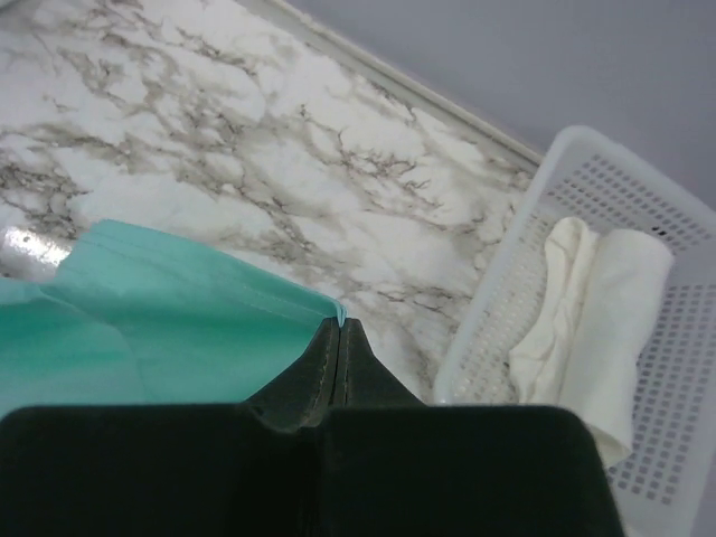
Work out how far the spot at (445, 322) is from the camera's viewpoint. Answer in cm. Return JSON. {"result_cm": 48.2}
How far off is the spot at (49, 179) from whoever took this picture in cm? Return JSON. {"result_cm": 42.1}
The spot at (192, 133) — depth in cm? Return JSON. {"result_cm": 46.5}
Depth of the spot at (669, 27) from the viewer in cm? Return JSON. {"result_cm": 37.6}
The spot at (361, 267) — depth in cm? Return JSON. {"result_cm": 47.4}
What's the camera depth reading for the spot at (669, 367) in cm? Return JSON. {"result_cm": 46.3}
